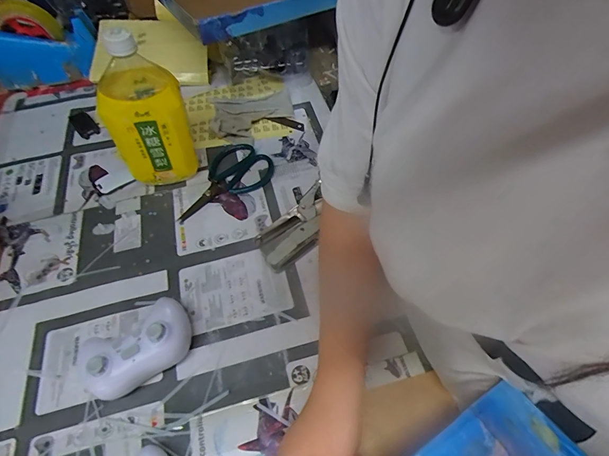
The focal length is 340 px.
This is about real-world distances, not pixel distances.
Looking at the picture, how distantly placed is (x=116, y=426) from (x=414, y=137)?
0.385 metres

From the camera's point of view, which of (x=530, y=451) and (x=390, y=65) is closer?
(x=390, y=65)

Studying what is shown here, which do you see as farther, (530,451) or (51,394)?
(51,394)

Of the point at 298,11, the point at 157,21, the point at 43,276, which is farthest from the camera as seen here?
the point at 157,21

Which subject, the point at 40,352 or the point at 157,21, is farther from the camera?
the point at 157,21

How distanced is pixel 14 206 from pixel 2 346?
0.224 meters

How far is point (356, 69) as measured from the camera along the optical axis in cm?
24.1

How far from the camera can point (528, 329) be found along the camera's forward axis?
0.539 feet

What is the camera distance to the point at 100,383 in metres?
0.338

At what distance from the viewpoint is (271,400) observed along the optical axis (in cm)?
34.9

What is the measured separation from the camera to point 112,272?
1.442ft

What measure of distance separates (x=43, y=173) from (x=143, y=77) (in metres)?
0.250

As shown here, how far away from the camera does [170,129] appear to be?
432 millimetres

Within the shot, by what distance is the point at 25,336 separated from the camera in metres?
0.404

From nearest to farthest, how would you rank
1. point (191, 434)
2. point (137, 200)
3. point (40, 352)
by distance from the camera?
point (191, 434), point (40, 352), point (137, 200)

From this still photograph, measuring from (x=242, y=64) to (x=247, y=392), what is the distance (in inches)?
19.95

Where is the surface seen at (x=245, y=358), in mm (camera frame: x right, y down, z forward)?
(-64, 143, 376)

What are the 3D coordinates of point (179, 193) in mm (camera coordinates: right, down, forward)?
(-184, -51, 506)

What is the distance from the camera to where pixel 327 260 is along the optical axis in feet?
1.010

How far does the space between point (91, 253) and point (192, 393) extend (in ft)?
0.779

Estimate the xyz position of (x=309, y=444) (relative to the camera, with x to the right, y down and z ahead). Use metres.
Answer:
(0.004, 0.160, 0.254)

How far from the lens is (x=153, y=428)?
1.122 ft

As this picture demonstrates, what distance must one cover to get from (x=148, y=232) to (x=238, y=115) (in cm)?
24.5
